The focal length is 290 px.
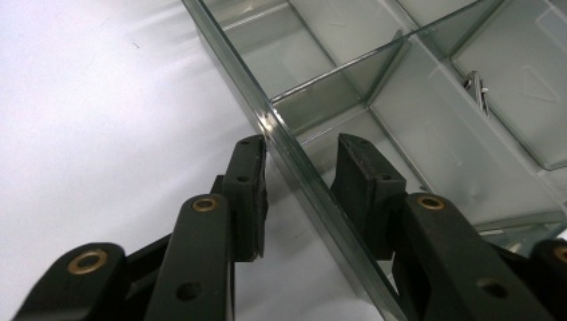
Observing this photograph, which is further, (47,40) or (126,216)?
(47,40)

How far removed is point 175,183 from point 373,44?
3.47 inches

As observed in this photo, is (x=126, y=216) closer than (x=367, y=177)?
No

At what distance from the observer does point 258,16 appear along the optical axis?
0.447ft

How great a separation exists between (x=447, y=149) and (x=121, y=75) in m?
0.13

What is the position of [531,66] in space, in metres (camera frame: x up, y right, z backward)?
(0.035, 0.091, -0.105)

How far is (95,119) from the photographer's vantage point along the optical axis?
4.57 inches

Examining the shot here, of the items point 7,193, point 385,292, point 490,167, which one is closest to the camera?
point 385,292

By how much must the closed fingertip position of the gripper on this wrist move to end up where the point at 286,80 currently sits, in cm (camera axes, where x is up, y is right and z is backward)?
(3.7, -0.8, -1.5)

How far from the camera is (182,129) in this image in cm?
11.7

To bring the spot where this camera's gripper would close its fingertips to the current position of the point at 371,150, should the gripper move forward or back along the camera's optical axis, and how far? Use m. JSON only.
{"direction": "back", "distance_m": 0.028}

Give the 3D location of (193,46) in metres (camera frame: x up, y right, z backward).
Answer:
(0.052, -0.041, -0.130)

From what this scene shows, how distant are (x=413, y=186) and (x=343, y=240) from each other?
0.06m

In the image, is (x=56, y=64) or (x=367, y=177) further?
(x=56, y=64)

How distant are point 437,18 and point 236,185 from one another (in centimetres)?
12.2

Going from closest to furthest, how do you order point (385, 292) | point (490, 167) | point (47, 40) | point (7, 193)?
point (385, 292) < point (490, 167) < point (7, 193) < point (47, 40)

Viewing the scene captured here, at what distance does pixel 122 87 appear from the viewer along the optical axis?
0.399ft

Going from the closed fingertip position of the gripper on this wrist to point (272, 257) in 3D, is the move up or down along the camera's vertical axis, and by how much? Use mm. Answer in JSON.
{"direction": "down", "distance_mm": 32}

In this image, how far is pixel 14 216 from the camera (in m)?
0.10

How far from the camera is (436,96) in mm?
88

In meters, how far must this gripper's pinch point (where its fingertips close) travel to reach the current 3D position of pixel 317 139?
0.01

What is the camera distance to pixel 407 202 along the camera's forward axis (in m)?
0.07

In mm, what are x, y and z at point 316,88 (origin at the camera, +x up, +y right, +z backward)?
(20, 9, -83)

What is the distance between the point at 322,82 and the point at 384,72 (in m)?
0.03

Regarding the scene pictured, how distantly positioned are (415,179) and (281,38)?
0.279 feet

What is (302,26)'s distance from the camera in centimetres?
13.6

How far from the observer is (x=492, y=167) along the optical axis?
8.3 centimetres
